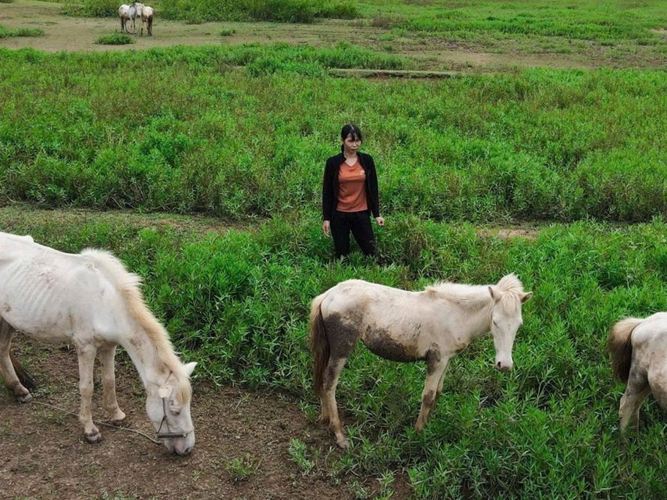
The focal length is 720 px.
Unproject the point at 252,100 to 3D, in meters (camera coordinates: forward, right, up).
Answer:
(14.14, -1.56, 2.89)

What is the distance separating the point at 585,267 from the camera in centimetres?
742

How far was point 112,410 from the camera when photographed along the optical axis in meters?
5.59

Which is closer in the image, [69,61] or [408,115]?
[408,115]

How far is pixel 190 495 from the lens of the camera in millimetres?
4922

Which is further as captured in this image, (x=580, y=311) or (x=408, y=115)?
(x=408, y=115)

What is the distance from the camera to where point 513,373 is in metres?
5.79

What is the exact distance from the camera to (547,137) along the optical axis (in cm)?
1184

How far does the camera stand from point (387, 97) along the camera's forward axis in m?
14.5

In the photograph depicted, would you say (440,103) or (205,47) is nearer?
(440,103)

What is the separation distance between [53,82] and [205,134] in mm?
5215

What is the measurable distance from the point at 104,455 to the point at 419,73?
47.0ft

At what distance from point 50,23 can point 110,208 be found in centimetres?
2042

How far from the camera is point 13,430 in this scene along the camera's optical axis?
18.4 ft

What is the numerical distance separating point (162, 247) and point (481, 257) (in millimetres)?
3440

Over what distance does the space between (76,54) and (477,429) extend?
1723 centimetres

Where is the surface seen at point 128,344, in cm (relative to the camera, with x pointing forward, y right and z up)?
(504, -142, -66)

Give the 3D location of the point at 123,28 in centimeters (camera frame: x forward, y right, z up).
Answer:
(2580, -737, 777)

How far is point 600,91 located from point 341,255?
383 inches

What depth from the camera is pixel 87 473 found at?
5.12 meters

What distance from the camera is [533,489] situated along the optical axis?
15.3 ft

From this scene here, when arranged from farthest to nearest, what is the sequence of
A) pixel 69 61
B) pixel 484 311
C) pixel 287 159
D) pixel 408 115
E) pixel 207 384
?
pixel 69 61
pixel 408 115
pixel 287 159
pixel 207 384
pixel 484 311

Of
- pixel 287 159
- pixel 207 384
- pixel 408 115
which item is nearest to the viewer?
pixel 207 384
